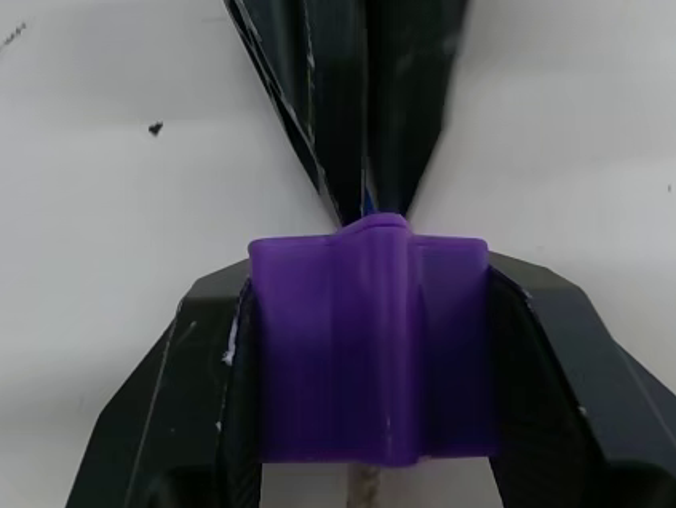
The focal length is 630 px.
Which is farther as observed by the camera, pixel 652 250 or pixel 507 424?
pixel 652 250

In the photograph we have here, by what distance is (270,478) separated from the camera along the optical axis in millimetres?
92

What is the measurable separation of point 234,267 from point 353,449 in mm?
31

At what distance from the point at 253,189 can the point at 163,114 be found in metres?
0.021

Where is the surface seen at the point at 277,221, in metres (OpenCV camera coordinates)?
(-0.010, -0.006, 0.104)

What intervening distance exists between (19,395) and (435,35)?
0.083 m

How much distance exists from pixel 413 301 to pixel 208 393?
2.9cm

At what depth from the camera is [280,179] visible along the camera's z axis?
0.348 ft

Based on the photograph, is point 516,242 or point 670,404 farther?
point 516,242

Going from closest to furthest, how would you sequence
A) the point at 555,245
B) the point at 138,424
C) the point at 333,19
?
the point at 138,424, the point at 333,19, the point at 555,245

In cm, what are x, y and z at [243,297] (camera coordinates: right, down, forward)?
(-1.2, 0.5, 7.8)

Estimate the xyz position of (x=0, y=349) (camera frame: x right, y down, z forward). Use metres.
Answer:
(-0.054, 0.015, 0.097)

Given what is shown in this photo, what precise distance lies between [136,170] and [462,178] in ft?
0.183

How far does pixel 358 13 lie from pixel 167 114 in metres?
0.041

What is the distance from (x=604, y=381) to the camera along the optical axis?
6.5 cm

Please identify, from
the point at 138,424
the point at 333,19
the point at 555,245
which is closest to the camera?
the point at 138,424

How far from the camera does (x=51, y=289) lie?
100 mm

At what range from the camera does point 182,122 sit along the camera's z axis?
0.107m

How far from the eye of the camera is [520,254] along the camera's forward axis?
0.105 meters

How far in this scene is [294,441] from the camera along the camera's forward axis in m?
0.079

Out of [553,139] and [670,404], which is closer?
[670,404]

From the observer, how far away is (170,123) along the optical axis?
0.352 ft

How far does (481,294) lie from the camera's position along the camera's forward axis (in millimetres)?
83
